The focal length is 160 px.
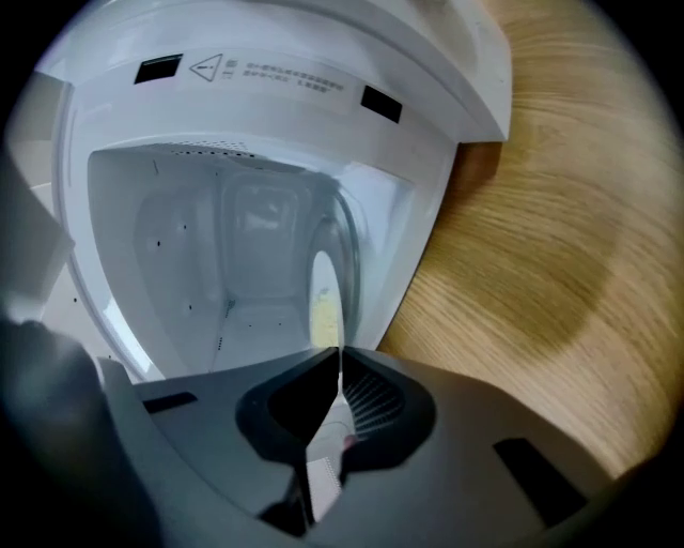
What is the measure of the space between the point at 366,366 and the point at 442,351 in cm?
7.7

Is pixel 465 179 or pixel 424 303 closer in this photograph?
pixel 465 179

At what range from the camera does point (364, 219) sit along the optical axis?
128 millimetres

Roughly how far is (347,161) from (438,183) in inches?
2.54

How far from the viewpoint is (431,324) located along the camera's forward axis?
5.00 inches

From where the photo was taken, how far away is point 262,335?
29.5 cm

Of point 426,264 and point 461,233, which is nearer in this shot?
point 461,233

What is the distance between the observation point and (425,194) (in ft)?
0.298

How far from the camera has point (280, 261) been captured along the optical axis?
34.8 centimetres

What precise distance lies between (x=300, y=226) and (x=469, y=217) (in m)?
0.300

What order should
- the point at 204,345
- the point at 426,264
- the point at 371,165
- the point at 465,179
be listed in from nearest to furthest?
1. the point at 371,165
2. the point at 465,179
3. the point at 426,264
4. the point at 204,345

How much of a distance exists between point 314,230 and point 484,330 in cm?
25.8

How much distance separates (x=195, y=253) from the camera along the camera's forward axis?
207 millimetres

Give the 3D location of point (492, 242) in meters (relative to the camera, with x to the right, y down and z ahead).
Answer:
(0.099, -0.019, 0.084)

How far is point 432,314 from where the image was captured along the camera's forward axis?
127 millimetres

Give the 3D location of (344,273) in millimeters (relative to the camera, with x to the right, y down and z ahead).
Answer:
(1, 2, 151)

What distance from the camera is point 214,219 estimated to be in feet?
0.772

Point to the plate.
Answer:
(320,295)
